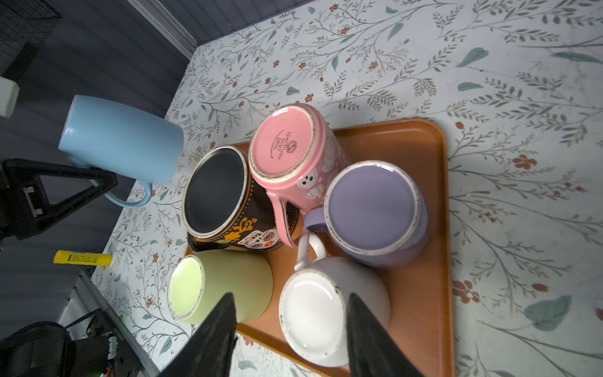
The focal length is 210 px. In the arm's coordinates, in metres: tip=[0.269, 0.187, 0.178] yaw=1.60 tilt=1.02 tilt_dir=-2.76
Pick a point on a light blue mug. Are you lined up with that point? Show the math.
Light blue mug: at (120, 139)
Spot straight below the gripper: (333, 301)
Error right in the picture ≈ -0.202 m
Error up in the picture ≈ 0.150 m
Picture right, in the arm's axes = (cos(yaw), sin(yaw)) = (cos(1.60), sin(1.60)) = (-0.029, 1.000)
Picture up, in the arm's axes = (-sin(yaw), cos(yaw)) = (-1.000, -0.029)
Move = error right * picture right + error up * picture up = -0.202 * (-0.029, 1.000) + 0.150 * (-1.000, -0.029) = (-0.144, -0.206) m
New position = tip + move = (0.269, 0.187) + (-0.144, -0.206) = (0.125, -0.019) m
Distance to move = sqrt((-0.144)^2 + (-0.206)^2) = 0.251 m
Lined up (within 0.02 m)? 0.251 >= 0.02, so no
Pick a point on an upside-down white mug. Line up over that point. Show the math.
Upside-down white mug: at (313, 313)
Spot straight below the gripper: (333, 301)
Error right in the picture ≈ -0.016 m
Error up in the picture ≈ -0.007 m
Picture right, in the arm's axes = (cos(yaw), sin(yaw)) = (cos(1.60), sin(1.60)) = (-0.029, 1.000)
Picture up, in the arm's axes = (-sin(yaw), cos(yaw)) = (-1.000, -0.029)
Move = error right * picture right + error up * picture up = -0.016 * (-0.029, 1.000) + (-0.007) * (-1.000, -0.029) = (0.007, -0.016) m
New position = tip + move = (0.269, 0.187) + (0.007, -0.016) = (0.276, 0.171) m
Distance to move = sqrt(0.007^2 + (-0.016)^2) = 0.017 m
Lined up to begin with (within 0.02 m)? 0.017 < 0.02, so yes
